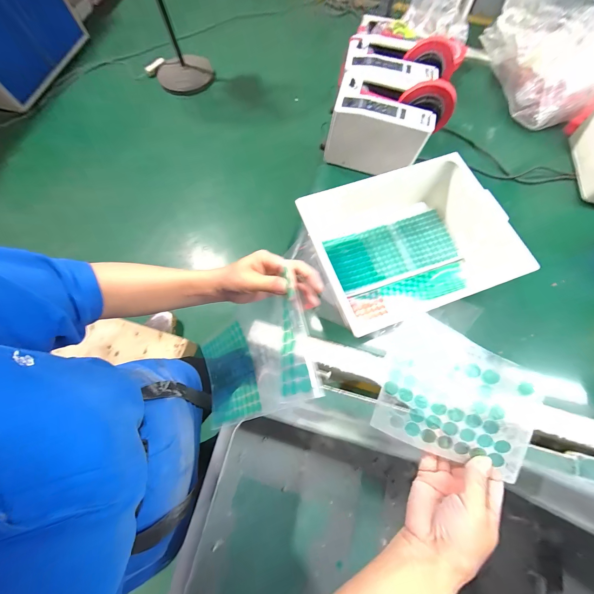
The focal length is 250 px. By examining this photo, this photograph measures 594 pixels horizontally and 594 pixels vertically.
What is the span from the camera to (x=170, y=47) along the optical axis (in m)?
1.724

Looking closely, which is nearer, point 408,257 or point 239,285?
point 239,285

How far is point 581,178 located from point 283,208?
5.214ft

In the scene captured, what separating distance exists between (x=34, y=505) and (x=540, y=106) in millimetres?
1127

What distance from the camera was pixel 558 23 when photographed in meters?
0.612

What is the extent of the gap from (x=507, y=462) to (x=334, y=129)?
64.5 centimetres

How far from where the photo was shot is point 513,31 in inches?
27.04

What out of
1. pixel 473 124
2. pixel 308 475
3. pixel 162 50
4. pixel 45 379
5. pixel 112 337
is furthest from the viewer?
pixel 162 50

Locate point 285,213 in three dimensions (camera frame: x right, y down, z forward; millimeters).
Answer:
(-90, -637, 1945)

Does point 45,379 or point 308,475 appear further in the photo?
point 308,475

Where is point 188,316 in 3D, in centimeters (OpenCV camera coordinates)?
(-56.7, 10.2, 132.2)

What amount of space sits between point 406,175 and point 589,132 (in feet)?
1.772

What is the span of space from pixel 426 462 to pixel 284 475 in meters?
0.277

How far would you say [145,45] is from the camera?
1.741 m

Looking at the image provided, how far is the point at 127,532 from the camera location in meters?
0.224

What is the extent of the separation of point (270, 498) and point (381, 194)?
62.5 cm

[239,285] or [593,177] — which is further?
[593,177]

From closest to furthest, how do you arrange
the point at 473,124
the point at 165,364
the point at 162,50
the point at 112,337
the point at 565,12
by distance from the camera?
the point at 165,364 → the point at 565,12 → the point at 473,124 → the point at 112,337 → the point at 162,50

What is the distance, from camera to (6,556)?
0.469 ft

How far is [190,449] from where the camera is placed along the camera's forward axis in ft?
1.388

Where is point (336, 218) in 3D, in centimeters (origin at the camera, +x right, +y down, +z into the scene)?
(8.6, -17.1, 54.9)

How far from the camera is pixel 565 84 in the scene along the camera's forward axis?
62.4cm

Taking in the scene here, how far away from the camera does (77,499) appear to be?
17.7 cm
